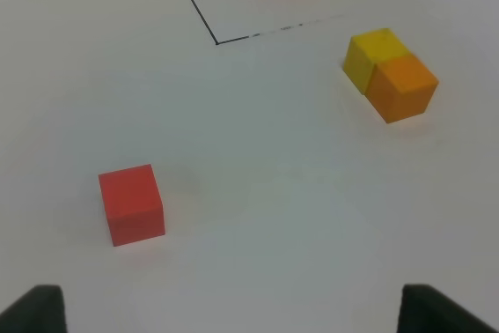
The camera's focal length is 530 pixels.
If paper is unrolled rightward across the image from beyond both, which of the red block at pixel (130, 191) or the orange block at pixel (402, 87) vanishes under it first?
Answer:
The red block.
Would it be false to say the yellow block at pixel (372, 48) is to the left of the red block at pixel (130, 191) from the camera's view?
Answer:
Yes.
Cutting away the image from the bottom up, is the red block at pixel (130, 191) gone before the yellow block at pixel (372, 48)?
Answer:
Yes.
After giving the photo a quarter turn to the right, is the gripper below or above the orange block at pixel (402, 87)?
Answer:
Above.
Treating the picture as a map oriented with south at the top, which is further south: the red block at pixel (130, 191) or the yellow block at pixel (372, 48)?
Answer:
The yellow block.
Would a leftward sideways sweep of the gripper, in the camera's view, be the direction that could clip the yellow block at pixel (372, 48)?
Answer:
No.
